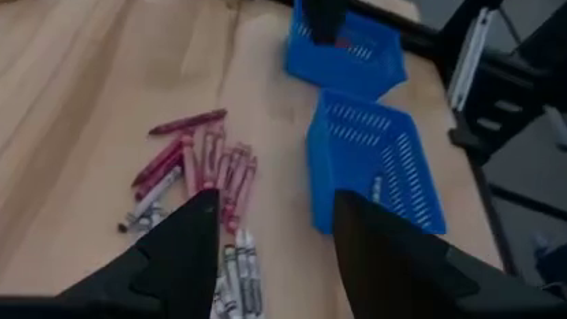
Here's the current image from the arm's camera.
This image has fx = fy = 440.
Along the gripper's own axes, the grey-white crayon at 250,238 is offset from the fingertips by 0.1 cm to the left, 15.6 cm down and 22.7 cm forward.
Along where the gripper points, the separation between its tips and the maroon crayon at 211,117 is 34.0 cm.
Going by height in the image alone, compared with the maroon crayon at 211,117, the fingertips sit lower.
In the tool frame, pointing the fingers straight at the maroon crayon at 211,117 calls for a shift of 4.0 cm to the left and 8.5 cm down.
